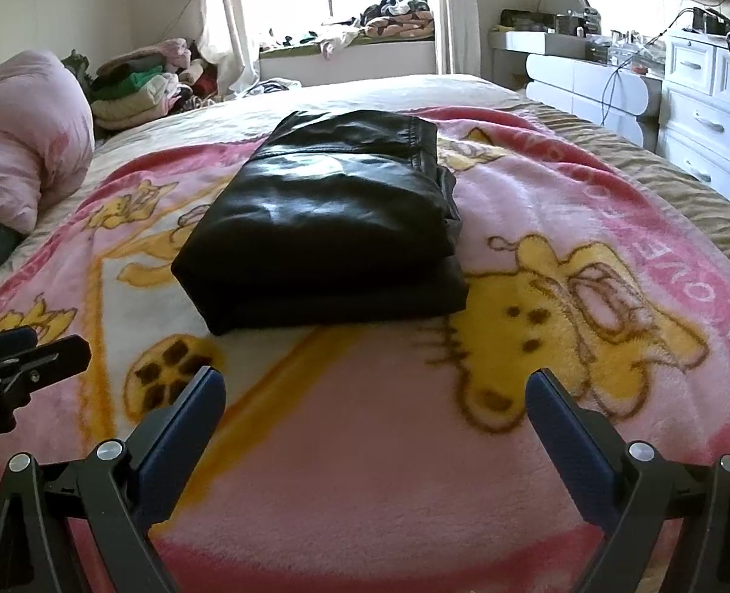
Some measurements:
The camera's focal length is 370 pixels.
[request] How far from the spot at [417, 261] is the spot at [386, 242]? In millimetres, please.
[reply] 22 mm.
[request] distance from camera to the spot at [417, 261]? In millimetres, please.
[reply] 224 mm.
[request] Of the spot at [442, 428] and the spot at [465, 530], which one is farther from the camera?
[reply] The spot at [442, 428].
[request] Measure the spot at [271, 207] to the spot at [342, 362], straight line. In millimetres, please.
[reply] 118 mm.
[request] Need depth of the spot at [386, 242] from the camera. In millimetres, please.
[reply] 220 mm.
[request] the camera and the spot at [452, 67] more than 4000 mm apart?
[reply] No.
